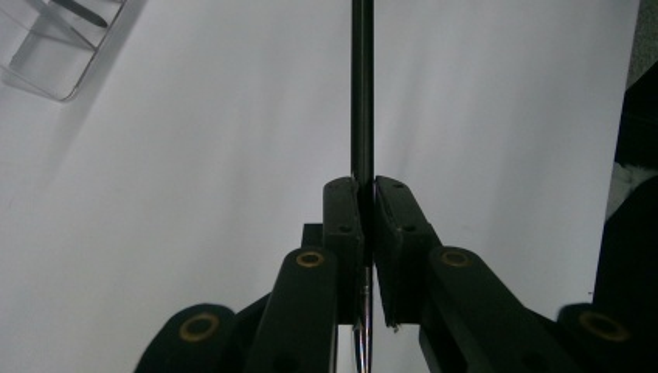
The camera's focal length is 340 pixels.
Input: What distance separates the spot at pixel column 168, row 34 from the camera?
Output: 24 cm.
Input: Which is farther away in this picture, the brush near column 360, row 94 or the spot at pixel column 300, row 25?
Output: The spot at pixel column 300, row 25.
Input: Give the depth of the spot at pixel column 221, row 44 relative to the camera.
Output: 23 cm.
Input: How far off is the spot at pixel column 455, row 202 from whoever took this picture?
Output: 20 cm.
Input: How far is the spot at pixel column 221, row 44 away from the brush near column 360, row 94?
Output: 18 cm.
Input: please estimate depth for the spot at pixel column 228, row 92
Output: 22 cm.
